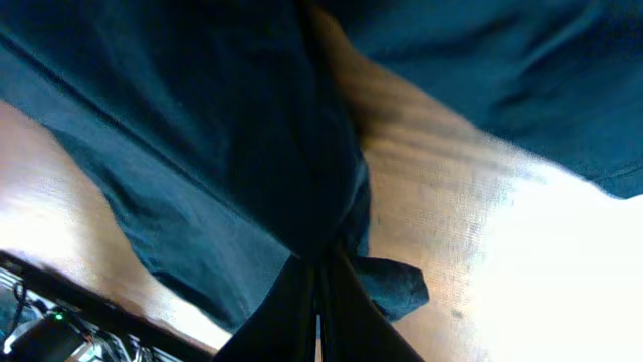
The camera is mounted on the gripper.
From where the picture was taken, the spot at (572, 39) is about 4.6 inches away.
Looking at the spot at (440, 51) and the spot at (445, 162), what sits nearer the lens is the spot at (440, 51).
The spot at (543, 93) appears at a camera distance of 5.0 inches.
